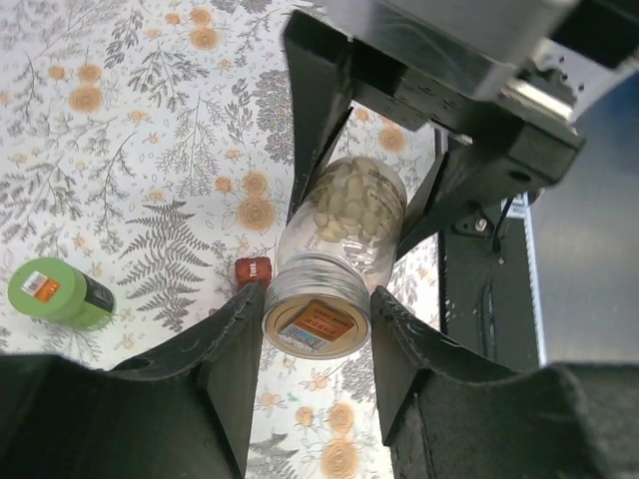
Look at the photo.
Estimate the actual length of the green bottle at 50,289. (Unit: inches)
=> 4.0 inches.
